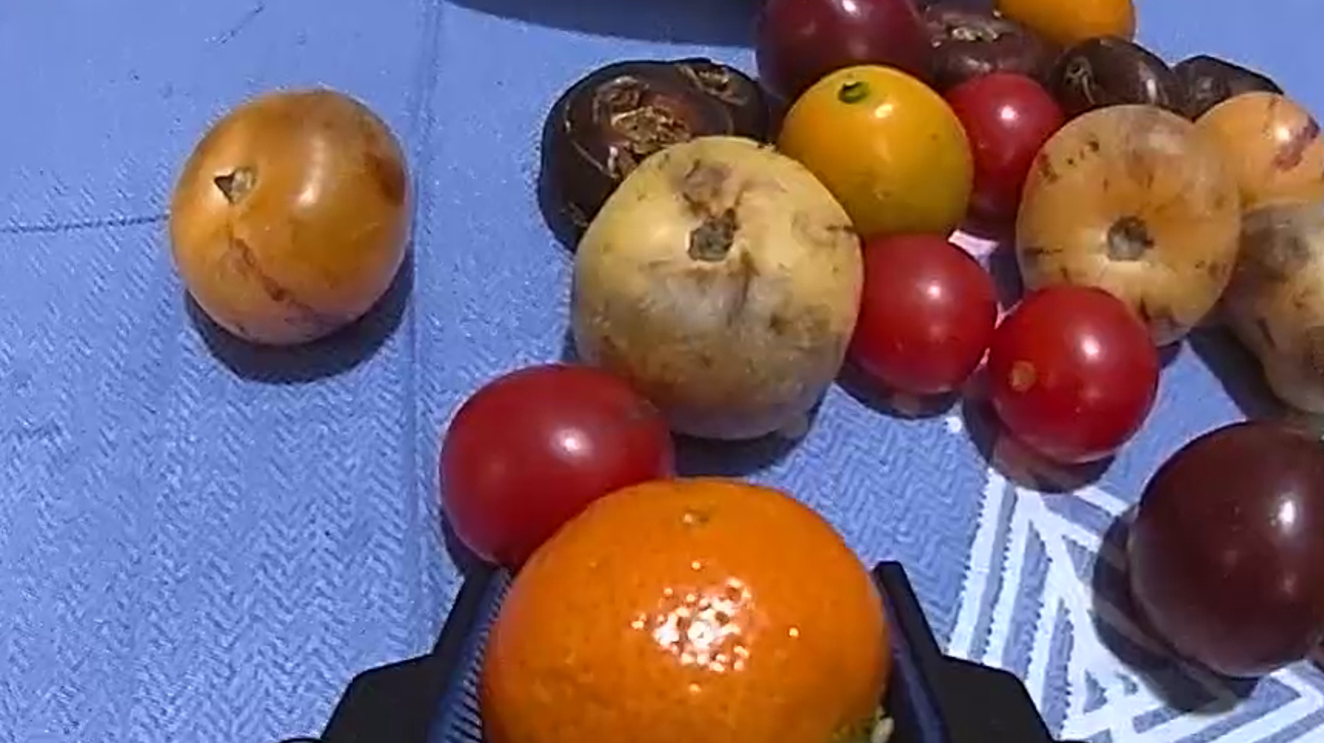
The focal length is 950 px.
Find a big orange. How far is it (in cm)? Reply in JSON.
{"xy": [684, 663], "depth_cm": 8.5}
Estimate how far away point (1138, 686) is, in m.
0.13
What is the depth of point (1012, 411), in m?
0.15
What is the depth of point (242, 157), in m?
0.14
